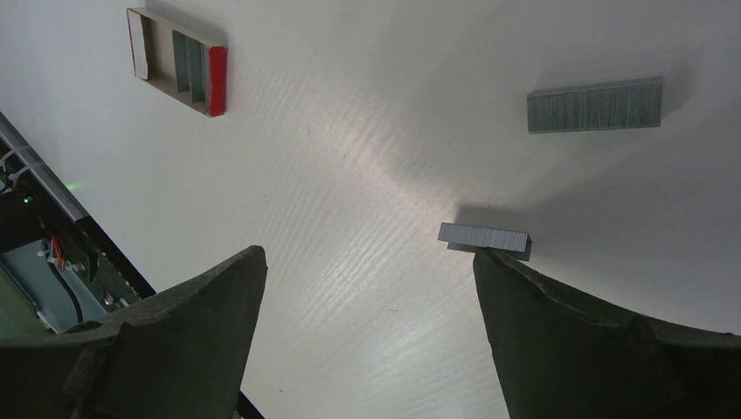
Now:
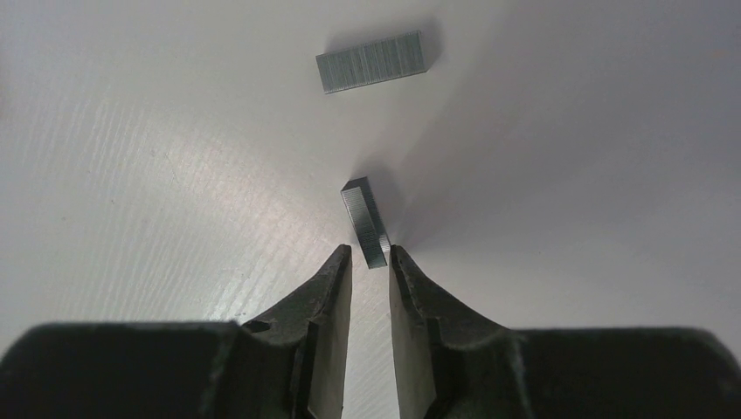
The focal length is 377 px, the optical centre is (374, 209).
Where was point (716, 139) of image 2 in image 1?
out of view
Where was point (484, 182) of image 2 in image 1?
[702, 253]
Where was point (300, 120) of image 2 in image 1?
[491, 152]
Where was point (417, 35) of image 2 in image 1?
[660, 85]
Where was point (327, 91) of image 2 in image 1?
[531, 131]
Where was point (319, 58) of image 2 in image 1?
[530, 97]
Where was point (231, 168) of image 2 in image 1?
[413, 184]
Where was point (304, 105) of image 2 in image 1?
[500, 137]
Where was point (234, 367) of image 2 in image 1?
on the gripper
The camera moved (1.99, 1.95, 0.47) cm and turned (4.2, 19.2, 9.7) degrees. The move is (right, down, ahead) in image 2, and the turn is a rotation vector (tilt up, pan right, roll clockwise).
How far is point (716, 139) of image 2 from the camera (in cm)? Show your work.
Match in image 1: out of view, so can't triangulate
Depth ≈ 11.9 cm
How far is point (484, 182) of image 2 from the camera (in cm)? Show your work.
Match in image 1: (702, 253)
Lens distortion: small
Without the rotation = (702, 253) rotated by (-4.2, -19.2, -9.7) degrees = (531, 234)
Parallax in y = 234 − 182 = 52 px
Pixels from centre = 234 − 209 = 25 px
Depth = (focal length × move down − pixels from centre × move ahead) / parallax = (377 × 1.95 − 25 × 0.47) / 52 = (735.15 − 11.75) / 52 = 723.4 / 52 = 13.9 cm
